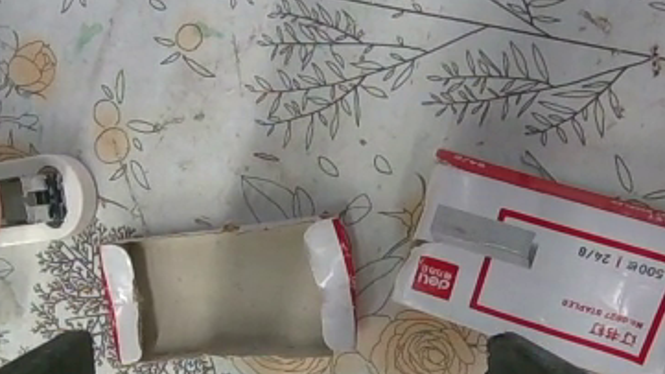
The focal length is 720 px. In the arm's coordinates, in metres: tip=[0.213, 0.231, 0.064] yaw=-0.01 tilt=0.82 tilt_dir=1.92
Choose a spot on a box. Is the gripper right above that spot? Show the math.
Box: at (577, 271)
Spot straight below the gripper: (356, 310)
Offset right in the image ≈ 0.056 m
Offset up in the image ≈ 0.014 m
Image right, in the arm's axes = (cos(yaw), sin(yaw)) = (cos(-0.01), sin(-0.01)) = (1.000, -0.010)
Image up, in the arm's axes = (-sin(yaw), cos(yaw)) = (0.010, 1.000)
Move = offset right × image right + offset up × image up = 0.056 × (1.000, -0.010) + 0.014 × (0.010, 1.000) = (0.056, 0.013) m
New position = tip + move = (0.213, 0.231) + (0.056, 0.013) = (0.269, 0.244) m
Length of the move = √(0.056² + 0.013²) = 0.057 m
Lined up (within 0.02 m)? 0.057 ≥ 0.02, so no
